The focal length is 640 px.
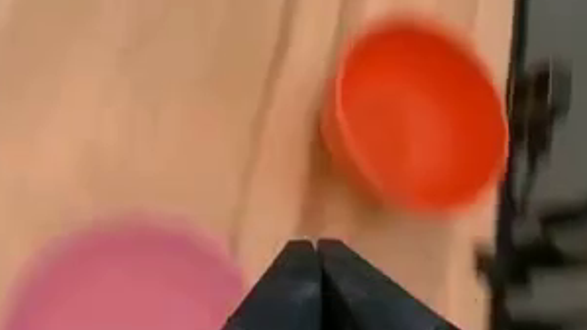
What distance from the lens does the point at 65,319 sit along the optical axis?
1.171 feet

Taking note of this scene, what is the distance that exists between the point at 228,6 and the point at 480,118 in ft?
0.704

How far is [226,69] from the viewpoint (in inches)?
18.71

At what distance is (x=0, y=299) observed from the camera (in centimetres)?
37.2

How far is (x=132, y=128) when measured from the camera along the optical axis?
432mm

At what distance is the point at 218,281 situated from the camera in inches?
14.97

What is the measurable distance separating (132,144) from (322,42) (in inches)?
7.21

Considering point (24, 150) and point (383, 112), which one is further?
point (383, 112)

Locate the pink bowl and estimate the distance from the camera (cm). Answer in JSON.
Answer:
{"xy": [120, 311], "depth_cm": 37.8}

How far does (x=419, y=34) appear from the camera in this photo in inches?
19.19

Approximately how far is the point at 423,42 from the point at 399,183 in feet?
0.365

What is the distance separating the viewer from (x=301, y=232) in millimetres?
472

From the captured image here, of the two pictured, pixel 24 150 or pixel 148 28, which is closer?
pixel 24 150

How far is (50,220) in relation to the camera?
0.394 metres

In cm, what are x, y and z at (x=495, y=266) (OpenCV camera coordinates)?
(17.0, 8.5, 54.6)

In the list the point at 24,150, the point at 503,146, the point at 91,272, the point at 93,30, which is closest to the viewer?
the point at 91,272

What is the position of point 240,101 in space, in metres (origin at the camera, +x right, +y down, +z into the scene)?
(-0.040, -0.048, 0.474)

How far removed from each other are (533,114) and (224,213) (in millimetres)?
295
